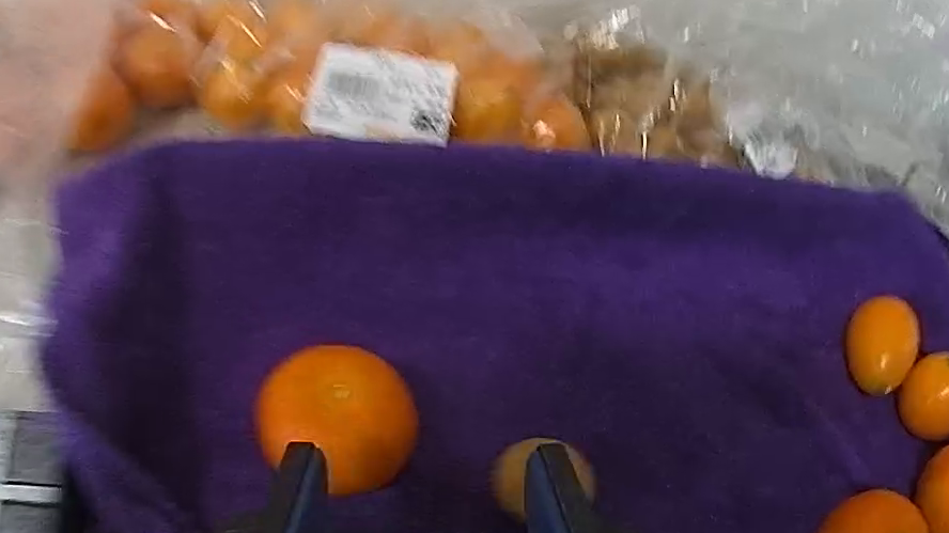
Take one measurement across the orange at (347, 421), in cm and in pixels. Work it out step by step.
Physical size ≈ 4.0 cm
Edges: (265, 381), (411, 453)
Size in the image = √((411 - 265)² + (453 - 381)²) = 163 px
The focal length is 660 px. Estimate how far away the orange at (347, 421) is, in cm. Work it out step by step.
Depth = focal length × physical size / size in the image = 660 × 4.0 / 163 = 16.2 cm
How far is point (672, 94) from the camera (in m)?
0.264
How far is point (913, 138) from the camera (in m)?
0.317
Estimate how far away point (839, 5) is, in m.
0.267
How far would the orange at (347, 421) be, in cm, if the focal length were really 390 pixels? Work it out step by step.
Depth = focal length × physical size / size in the image = 390 × 4.0 / 163 = 9.6 cm
